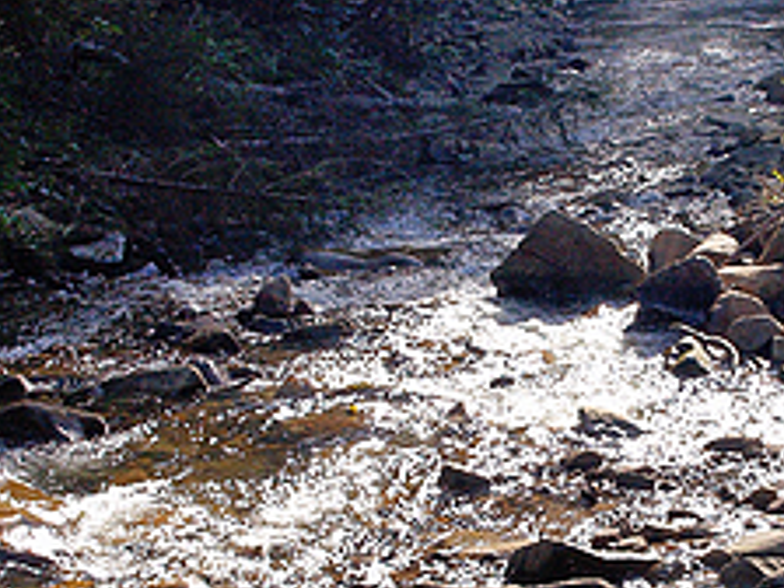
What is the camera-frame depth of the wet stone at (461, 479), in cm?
877.0
